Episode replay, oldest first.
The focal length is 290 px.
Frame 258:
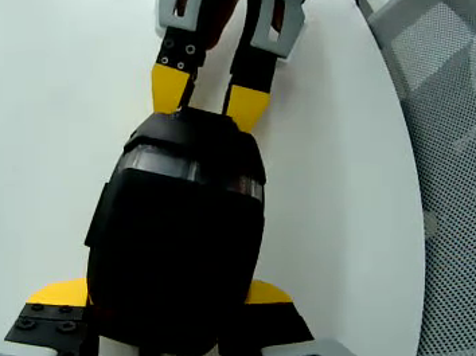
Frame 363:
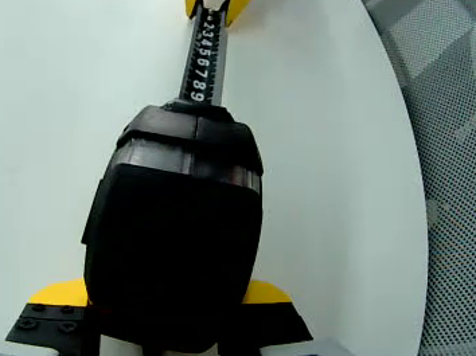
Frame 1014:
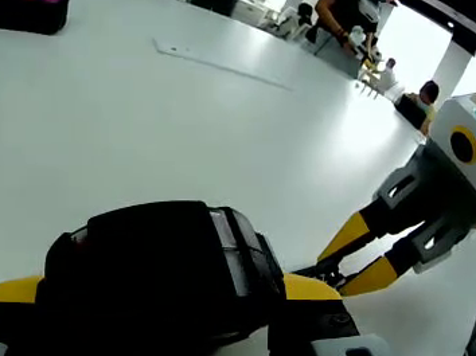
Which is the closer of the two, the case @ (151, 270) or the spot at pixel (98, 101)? The case @ (151, 270)
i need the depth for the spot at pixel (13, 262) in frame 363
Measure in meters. 0.116 metres
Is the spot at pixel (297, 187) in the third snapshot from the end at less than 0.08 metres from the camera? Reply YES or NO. NO
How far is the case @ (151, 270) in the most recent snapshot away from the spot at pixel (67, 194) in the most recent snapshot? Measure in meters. 0.128 metres
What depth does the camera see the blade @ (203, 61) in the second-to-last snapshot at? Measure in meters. 0.185 metres
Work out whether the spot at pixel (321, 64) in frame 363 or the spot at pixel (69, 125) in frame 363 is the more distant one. The spot at pixel (321, 64) in frame 363
